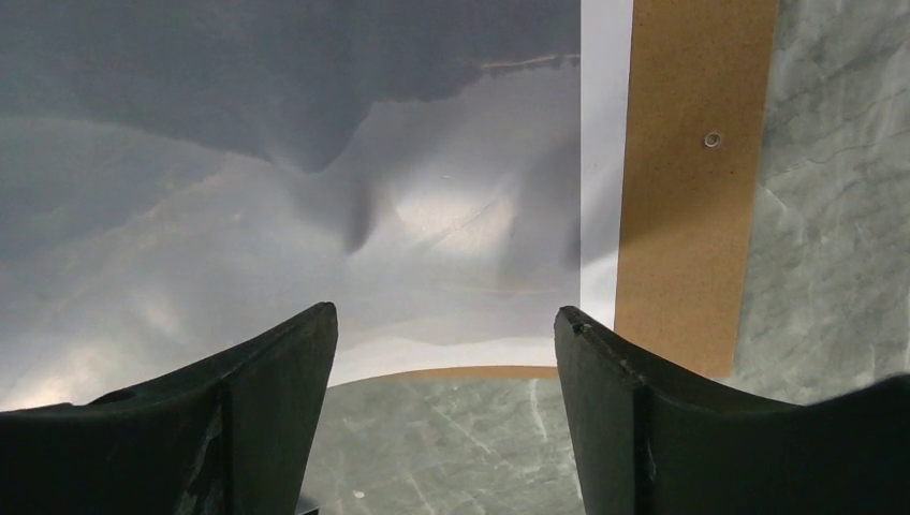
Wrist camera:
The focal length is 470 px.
In the gripper's forward direction, the gap from the tips to the board @ (688, 193) measures 22 mm.
The left/right displacement of the board @ (688, 193) relative to the tool tip is 73 mm to the right.
